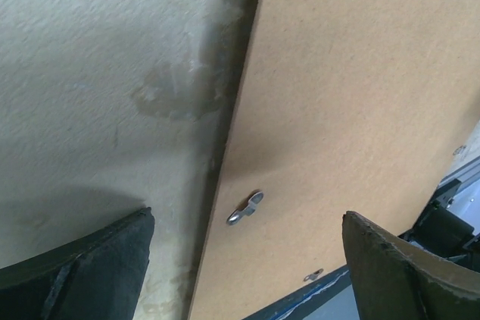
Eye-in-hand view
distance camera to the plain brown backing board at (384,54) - 166 mm
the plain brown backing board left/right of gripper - right
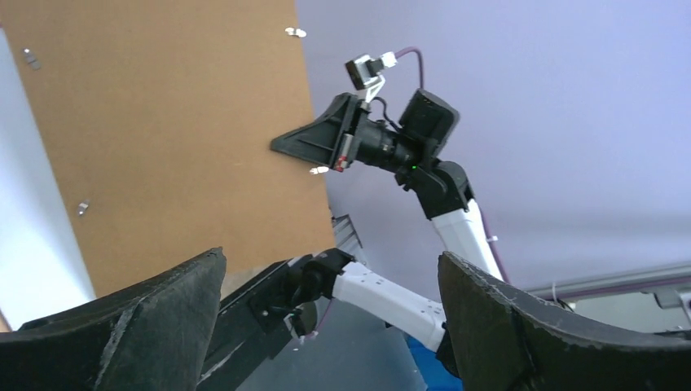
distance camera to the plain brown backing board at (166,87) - 409 mm
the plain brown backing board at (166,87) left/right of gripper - left
